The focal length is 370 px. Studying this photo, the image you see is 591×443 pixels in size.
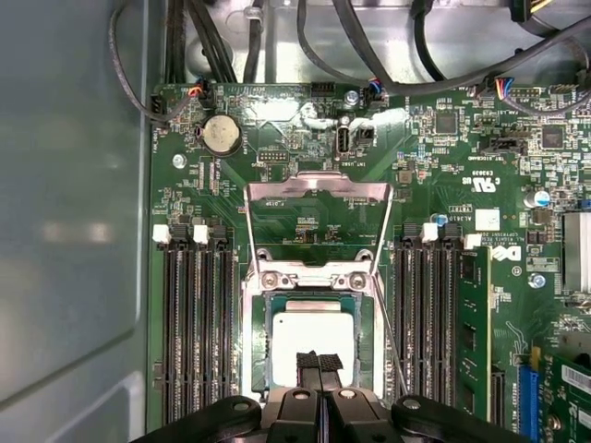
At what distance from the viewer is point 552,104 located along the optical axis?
19.8 centimetres

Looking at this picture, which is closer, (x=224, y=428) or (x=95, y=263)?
(x=224, y=428)

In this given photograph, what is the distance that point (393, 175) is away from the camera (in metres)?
0.199

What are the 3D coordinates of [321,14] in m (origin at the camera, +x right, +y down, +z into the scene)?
(0.016, -0.127, 0.217)

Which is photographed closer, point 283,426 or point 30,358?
point 283,426

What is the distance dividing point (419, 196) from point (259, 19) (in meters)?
0.140

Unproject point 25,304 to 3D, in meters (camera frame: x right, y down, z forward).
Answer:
(-0.086, 0.025, 0.114)

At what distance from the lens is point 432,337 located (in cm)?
19.3

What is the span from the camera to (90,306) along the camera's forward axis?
0.492 ft

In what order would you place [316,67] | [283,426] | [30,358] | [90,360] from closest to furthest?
[283,426], [30,358], [90,360], [316,67]

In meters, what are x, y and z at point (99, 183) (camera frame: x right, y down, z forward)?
(-0.085, -0.019, 0.157)

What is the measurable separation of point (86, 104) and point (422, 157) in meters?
0.163

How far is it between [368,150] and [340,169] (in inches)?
0.74

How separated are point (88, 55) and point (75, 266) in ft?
0.280

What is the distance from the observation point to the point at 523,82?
21.1cm

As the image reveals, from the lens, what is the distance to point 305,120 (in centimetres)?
20.1

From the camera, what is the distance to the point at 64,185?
13.4 centimetres

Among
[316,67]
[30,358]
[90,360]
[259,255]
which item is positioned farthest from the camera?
[316,67]

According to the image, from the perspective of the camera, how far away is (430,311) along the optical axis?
19.4 centimetres

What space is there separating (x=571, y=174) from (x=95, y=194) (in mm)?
240

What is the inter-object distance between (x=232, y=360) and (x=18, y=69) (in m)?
0.157

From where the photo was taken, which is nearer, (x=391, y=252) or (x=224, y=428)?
(x=224, y=428)

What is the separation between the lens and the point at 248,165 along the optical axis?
201 mm
